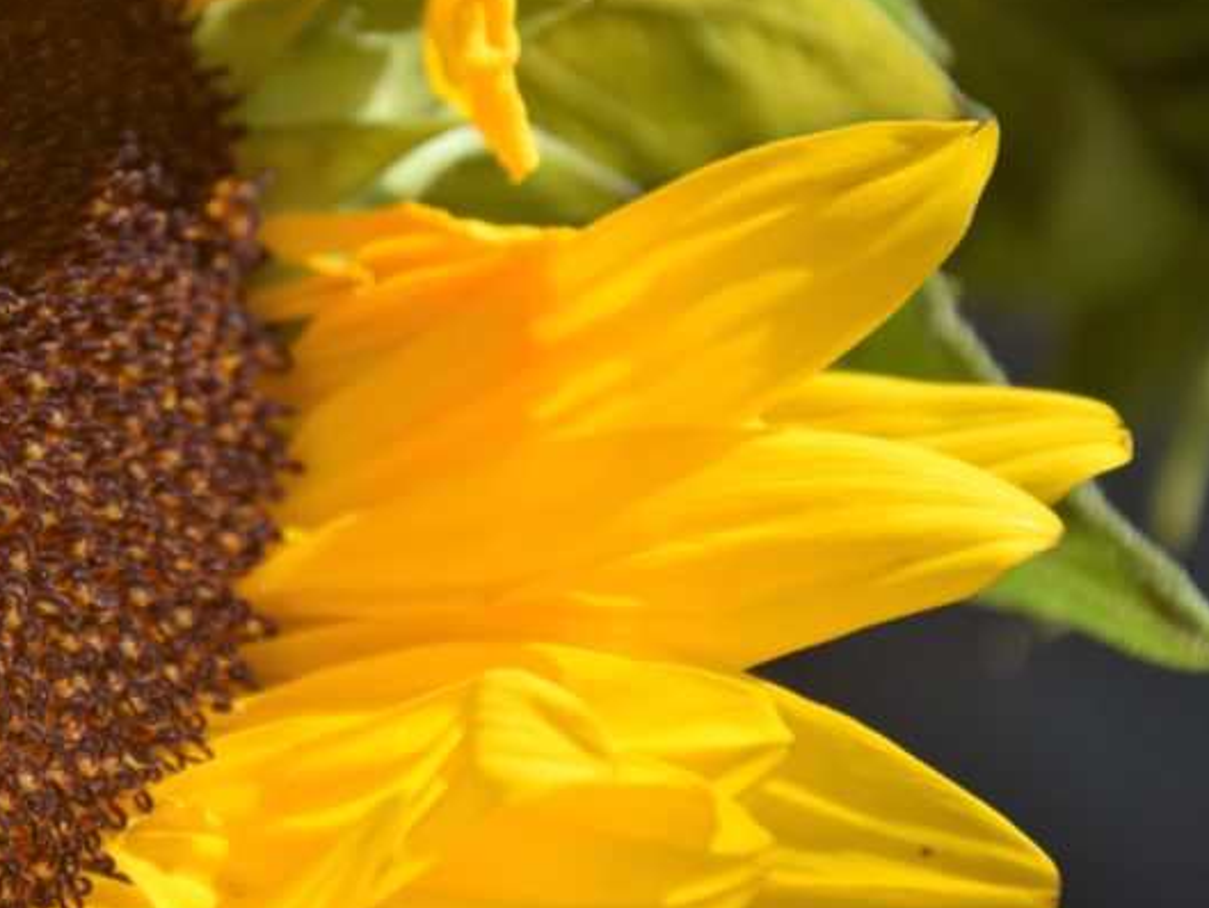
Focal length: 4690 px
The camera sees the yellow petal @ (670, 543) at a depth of 33 centimetres.
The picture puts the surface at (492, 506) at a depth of 33 centimetres.
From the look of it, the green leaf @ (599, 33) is 36 centimetres from the camera.
